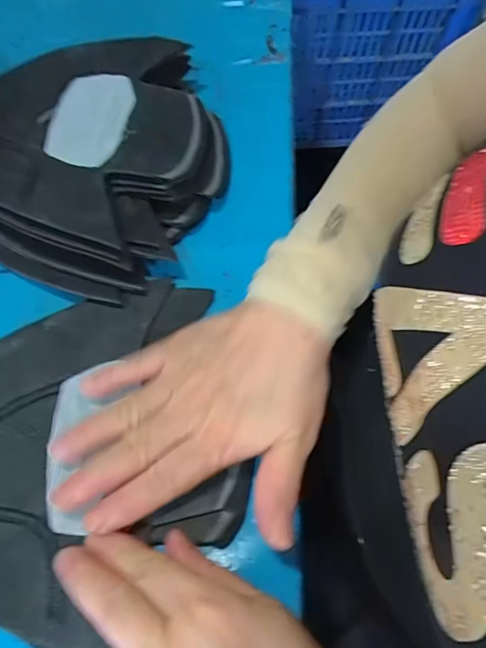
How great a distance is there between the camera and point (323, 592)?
33.1 cm

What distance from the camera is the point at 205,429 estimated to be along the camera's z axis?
232mm

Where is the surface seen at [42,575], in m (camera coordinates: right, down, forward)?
(-0.102, 0.127, 0.228)

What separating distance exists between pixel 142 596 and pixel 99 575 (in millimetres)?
25

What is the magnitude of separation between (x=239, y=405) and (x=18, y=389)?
0.452ft

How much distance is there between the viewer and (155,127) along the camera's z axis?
333mm

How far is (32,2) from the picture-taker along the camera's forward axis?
0.601 metres

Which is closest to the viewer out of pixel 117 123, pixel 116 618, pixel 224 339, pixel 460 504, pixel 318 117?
pixel 460 504

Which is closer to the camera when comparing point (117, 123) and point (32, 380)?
point (32, 380)

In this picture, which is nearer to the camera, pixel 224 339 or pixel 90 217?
pixel 224 339

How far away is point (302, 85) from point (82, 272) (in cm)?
71.5

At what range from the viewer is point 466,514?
15.1cm

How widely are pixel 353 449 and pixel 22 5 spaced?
2.302 feet

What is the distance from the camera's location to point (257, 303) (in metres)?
0.248

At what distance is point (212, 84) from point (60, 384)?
315mm

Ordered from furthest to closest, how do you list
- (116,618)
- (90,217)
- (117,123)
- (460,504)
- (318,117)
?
1. (318,117)
2. (117,123)
3. (90,217)
4. (116,618)
5. (460,504)

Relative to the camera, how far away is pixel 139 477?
0.232 meters

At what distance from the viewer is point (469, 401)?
0.520 feet

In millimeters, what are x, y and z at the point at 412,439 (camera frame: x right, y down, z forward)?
(67, 46, 178)

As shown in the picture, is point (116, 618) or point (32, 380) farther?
point (32, 380)

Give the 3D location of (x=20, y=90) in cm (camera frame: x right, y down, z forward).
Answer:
(-17.4, -18.3, 35.2)

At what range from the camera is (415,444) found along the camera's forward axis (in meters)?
0.176

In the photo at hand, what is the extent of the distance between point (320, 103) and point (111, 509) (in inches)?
33.95
